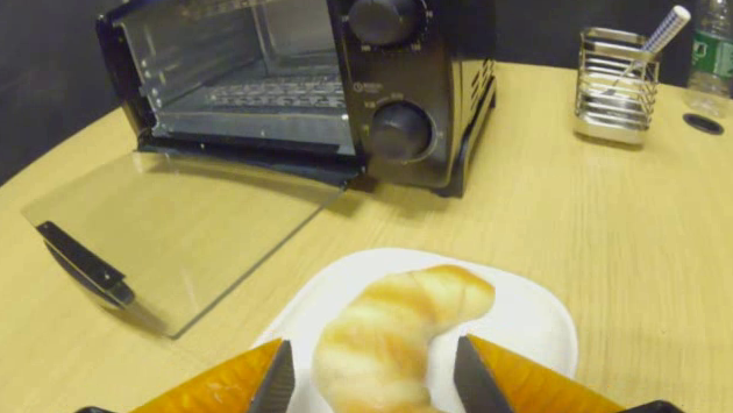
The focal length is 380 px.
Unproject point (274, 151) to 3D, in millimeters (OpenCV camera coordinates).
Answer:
(-75, -50, 295)

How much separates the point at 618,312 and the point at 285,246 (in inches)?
8.46

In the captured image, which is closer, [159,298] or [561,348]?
[561,348]

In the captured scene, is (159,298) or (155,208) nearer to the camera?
(159,298)

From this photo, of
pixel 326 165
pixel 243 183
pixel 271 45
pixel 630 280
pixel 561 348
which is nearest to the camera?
pixel 561 348

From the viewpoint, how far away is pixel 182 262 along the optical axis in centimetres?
24.9

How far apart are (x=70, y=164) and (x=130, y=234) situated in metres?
0.33

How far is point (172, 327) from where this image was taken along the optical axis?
19.9 cm

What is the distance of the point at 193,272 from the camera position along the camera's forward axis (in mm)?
238

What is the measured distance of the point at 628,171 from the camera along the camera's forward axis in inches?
10.41

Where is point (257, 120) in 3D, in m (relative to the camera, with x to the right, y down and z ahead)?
(-0.096, -0.086, 0.314)

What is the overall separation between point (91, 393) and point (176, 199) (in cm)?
21.7

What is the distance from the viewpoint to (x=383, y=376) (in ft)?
0.41

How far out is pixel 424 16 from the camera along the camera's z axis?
0.17 meters

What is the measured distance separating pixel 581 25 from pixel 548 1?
7.5cm

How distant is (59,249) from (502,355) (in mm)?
249

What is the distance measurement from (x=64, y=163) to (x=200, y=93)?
33.3cm

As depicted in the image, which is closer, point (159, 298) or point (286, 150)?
point (159, 298)

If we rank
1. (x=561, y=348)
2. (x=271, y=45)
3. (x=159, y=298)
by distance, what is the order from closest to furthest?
(x=561, y=348) < (x=159, y=298) < (x=271, y=45)

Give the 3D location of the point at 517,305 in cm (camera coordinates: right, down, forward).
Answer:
(7.7, 5.8, 17.5)

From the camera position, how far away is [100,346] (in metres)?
0.19

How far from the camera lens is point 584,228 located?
221 millimetres

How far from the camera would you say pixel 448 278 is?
0.17 metres
